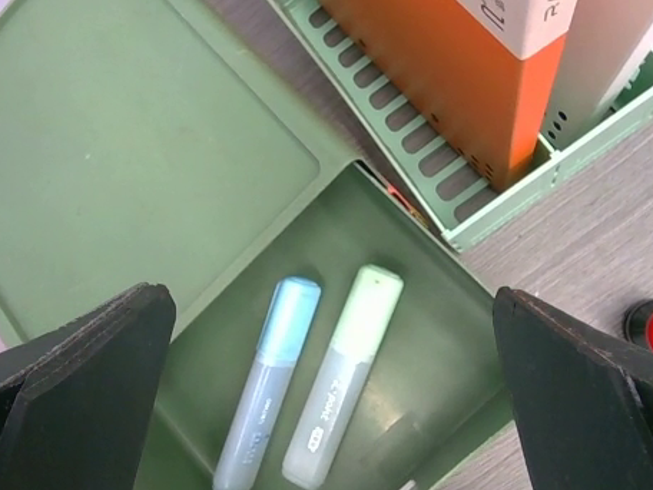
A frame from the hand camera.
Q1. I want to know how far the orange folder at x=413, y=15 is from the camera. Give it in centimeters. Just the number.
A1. 27.5

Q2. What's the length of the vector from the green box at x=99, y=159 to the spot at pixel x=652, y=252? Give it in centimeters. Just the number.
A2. 35.8

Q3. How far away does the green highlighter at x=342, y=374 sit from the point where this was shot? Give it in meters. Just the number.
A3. 0.280

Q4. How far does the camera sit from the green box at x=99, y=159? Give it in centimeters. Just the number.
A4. 27.2

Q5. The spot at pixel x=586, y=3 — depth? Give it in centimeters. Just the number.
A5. 27.9

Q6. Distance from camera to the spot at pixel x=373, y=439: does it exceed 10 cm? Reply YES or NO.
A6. YES.

